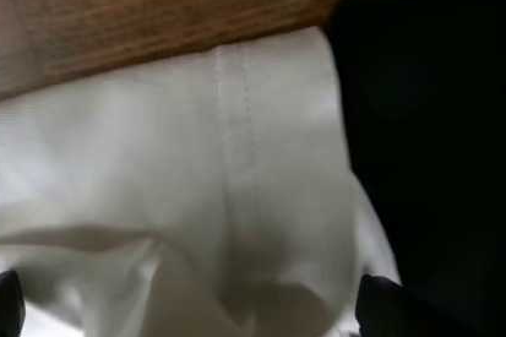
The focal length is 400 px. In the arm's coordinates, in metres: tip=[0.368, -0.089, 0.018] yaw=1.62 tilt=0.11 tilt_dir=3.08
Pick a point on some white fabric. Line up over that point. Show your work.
White fabric: at (148, 184)
Where the gripper would land: (197, 254)
Gap right in the picture ≈ -0.013 m
Gap up in the picture ≈ 0.020 m
Picture right, in the arm's axes = (cos(yaw), sin(yaw)) = (cos(1.62), sin(1.62)) = (-0.049, 0.999)
Picture up, in the arm's axes = (-sin(yaw), cos(yaw)) = (-0.999, -0.049)
Move = gap right · picture right + gap up · picture up = -0.013 · (-0.049, 0.999) + 0.020 · (-0.999, -0.049) = (-0.019, -0.014) m
New position = tip + move = (0.368, -0.089) + (-0.019, -0.014) = (0.349, -0.103) m
Distance to move = √((-0.019)² + (-0.014)²) = 0.024 m
Lined up to begin with (within 0.02 m)? 0.024 ≥ 0.02, so no
